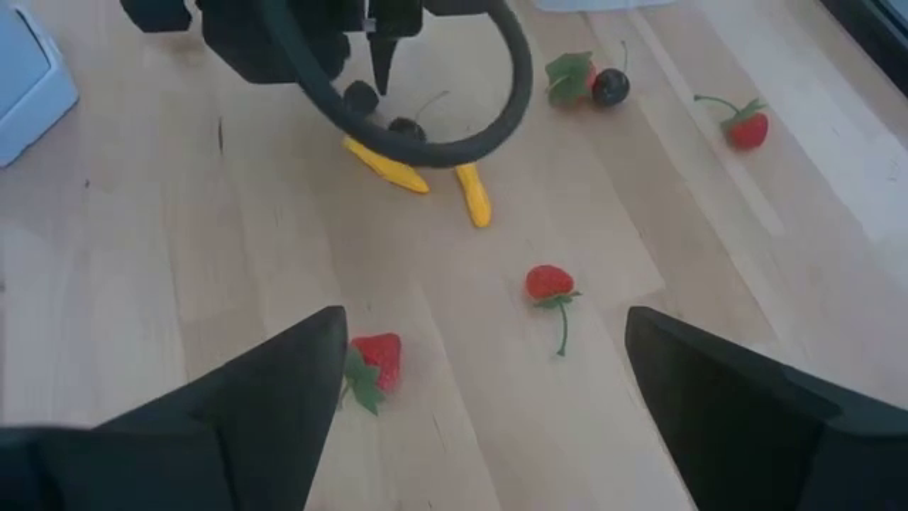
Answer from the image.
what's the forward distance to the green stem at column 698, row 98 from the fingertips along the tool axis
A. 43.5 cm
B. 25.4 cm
B
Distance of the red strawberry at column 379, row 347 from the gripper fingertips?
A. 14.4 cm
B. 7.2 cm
A
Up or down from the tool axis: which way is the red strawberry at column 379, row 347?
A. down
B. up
A
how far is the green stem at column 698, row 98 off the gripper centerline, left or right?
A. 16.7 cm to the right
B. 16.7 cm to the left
A
